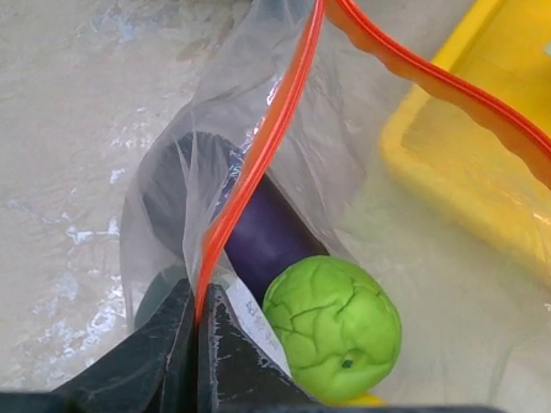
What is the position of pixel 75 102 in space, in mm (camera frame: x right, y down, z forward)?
(-148, -76, 379)

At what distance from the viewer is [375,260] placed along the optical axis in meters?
0.359

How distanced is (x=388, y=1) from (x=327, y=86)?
8.2 cm

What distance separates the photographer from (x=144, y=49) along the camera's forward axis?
38.9 centimetres

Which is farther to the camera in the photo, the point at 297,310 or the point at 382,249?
the point at 382,249

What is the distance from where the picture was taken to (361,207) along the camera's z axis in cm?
36.5

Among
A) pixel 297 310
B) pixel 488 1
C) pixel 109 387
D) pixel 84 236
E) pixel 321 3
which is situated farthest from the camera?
pixel 84 236

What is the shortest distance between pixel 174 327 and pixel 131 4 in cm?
35.5

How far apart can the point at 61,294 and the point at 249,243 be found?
0.484 feet

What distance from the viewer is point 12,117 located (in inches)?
14.83

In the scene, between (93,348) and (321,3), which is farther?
(93,348)

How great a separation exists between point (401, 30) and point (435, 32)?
0.080ft

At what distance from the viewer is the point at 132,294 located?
1.136 ft

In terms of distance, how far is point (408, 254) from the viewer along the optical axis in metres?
0.359

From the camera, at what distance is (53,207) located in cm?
36.2

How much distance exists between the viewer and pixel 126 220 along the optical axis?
35.4cm

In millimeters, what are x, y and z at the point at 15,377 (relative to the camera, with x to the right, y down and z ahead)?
(-173, 114, 338)

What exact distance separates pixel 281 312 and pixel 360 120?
17.8cm

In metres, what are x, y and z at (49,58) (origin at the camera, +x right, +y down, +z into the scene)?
(-0.171, -0.112, 0.387)

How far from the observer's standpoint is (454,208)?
12.10 inches

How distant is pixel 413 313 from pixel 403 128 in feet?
0.400

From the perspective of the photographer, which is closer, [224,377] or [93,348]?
[224,377]

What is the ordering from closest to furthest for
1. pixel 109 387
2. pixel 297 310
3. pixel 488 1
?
1. pixel 109 387
2. pixel 297 310
3. pixel 488 1
